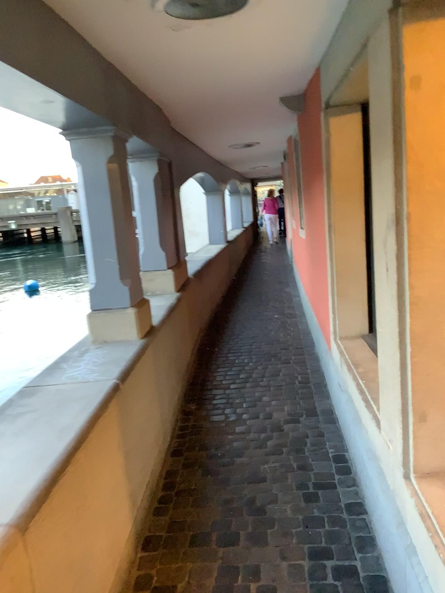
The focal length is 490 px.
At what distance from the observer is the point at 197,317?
15.1 ft

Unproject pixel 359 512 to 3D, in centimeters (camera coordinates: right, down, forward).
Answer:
(60, 96, 214)

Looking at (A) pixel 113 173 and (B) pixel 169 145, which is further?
(B) pixel 169 145

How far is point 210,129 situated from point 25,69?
3.41 m

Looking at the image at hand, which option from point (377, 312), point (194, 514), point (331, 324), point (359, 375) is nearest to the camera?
point (377, 312)

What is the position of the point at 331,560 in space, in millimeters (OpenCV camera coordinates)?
(420, 1033, 1889)

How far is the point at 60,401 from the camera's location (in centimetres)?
186

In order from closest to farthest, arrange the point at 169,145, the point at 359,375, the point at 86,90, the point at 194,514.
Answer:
the point at 86,90 < the point at 194,514 < the point at 359,375 < the point at 169,145

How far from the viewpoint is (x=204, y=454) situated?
2.78 metres

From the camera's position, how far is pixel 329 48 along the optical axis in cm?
244

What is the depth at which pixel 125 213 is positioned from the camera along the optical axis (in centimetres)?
263

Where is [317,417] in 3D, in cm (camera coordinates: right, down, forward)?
(60, 79, 308)

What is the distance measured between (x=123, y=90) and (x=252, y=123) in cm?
214

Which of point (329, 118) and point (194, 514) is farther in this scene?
point (329, 118)

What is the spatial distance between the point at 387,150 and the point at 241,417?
7.10 feet

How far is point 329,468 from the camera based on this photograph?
2.50 meters

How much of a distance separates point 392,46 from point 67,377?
1.72 m

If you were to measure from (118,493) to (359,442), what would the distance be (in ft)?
3.43

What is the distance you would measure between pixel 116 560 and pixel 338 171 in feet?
7.53

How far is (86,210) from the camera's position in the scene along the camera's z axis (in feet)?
8.61

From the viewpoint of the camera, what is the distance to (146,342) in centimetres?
269

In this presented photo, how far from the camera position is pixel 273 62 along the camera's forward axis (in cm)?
269

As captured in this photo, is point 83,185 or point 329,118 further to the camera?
point 329,118
